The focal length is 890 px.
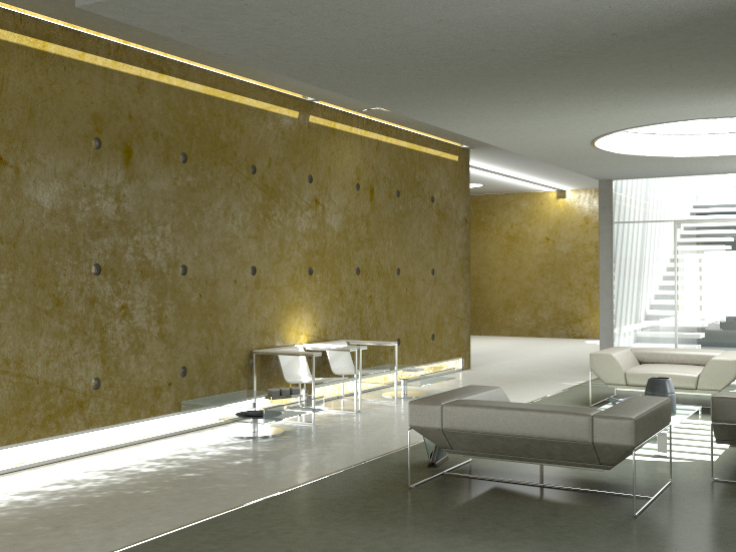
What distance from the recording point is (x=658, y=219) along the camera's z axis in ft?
38.4

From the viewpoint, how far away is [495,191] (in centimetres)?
2008

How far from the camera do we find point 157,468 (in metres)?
6.51

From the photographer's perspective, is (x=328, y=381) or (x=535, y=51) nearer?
(x=535, y=51)

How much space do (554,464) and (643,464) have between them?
1346mm

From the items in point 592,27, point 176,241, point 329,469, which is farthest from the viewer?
point 176,241

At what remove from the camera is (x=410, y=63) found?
5444 millimetres

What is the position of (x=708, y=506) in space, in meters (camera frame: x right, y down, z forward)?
(2.05, 1.39, 5.34)

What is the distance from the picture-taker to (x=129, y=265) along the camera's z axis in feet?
24.2

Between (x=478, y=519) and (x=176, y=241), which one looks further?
(x=176, y=241)

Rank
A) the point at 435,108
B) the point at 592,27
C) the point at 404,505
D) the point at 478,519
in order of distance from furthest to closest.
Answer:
1. the point at 435,108
2. the point at 404,505
3. the point at 478,519
4. the point at 592,27

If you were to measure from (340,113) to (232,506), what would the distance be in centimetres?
579

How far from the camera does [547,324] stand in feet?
65.2

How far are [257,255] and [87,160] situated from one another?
2266mm

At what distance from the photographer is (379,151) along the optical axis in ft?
36.0

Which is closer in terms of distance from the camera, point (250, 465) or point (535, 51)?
point (535, 51)

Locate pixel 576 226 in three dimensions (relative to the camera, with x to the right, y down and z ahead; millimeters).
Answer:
(4595, -1085, 19531)

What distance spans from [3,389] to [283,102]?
423 cm

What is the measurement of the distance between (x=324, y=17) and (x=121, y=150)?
3.35 meters

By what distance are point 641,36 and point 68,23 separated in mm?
4331

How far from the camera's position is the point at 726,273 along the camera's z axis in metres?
11.2

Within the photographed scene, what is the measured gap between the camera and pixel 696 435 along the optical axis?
7.71m

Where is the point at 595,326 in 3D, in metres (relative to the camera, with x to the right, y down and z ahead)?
(4.96, 1.09, 19.33)
